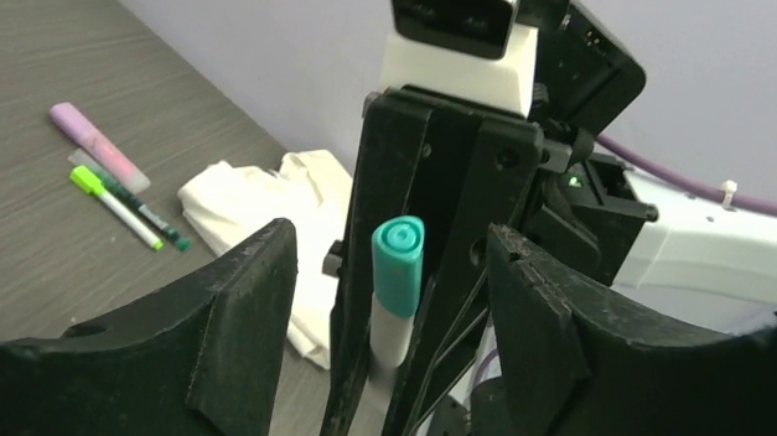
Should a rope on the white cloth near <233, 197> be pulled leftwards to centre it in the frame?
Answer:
no
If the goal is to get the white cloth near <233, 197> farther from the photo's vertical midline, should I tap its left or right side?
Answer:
right
